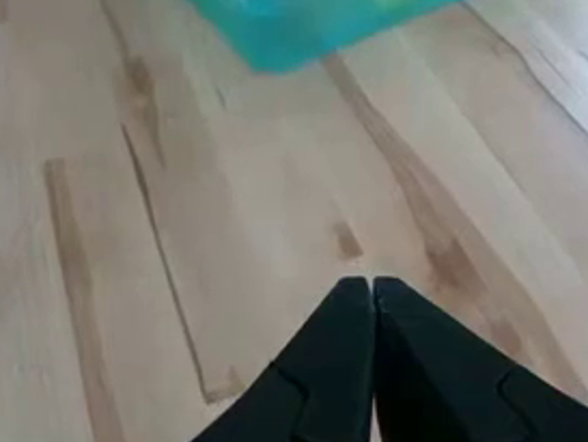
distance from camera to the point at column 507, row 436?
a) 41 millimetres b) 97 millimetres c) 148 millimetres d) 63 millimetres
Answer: d
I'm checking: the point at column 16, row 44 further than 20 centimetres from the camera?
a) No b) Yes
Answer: b
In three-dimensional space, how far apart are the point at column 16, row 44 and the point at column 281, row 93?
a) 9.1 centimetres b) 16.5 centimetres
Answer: b
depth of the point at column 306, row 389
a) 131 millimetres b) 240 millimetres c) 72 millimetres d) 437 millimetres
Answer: c
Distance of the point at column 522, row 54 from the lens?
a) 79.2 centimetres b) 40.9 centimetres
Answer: b
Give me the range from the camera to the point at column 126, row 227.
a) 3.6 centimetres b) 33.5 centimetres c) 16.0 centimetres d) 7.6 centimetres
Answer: b
